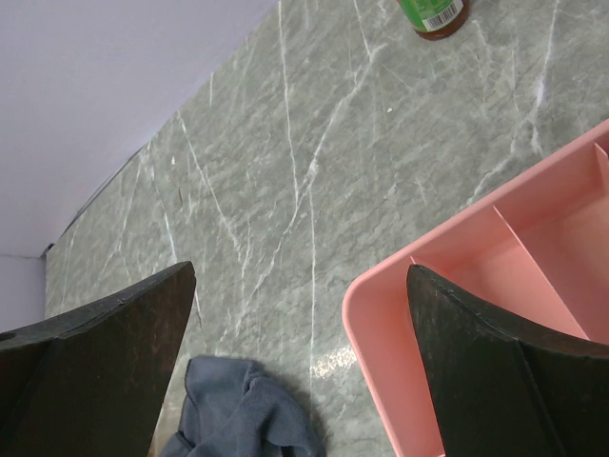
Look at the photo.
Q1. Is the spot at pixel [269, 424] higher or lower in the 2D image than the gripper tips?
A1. The spot at pixel [269, 424] is lower in the 2D image.

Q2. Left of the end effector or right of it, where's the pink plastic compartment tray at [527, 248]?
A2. Pretty sure it's right.

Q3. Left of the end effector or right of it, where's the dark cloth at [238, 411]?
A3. Pretty sure it's left.

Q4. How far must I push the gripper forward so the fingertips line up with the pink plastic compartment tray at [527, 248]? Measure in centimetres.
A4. Approx. 8.1 centimetres.

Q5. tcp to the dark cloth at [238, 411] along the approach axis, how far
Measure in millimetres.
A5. Around 13 millimetres to go.

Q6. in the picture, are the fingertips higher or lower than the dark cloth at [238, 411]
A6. The fingertips are higher in the picture.

